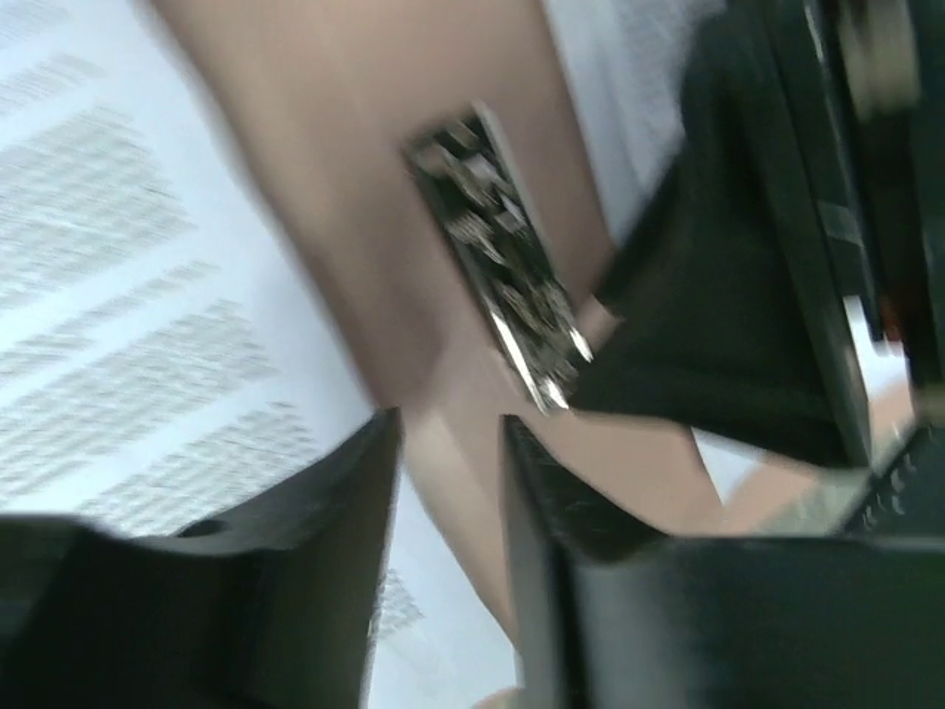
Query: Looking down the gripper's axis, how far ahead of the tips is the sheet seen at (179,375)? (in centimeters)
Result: 2.2 cm
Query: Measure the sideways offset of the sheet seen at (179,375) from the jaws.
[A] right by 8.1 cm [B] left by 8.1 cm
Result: B
